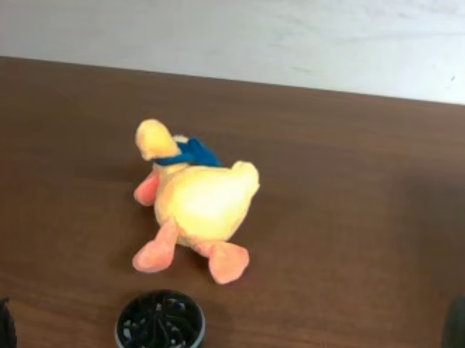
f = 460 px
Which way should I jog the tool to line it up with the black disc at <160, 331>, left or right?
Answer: Left
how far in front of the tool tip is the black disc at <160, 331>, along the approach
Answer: 11.8 centimeters
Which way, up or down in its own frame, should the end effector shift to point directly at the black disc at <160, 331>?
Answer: Down
